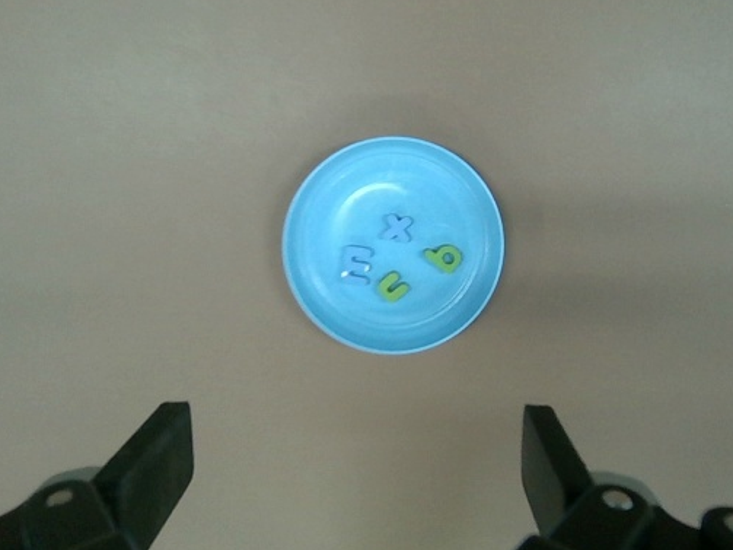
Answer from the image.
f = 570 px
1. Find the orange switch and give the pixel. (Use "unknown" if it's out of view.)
unknown
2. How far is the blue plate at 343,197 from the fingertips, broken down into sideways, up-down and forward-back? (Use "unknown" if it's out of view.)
Left by 36 millimetres, up by 54 millimetres, forward by 368 millimetres.
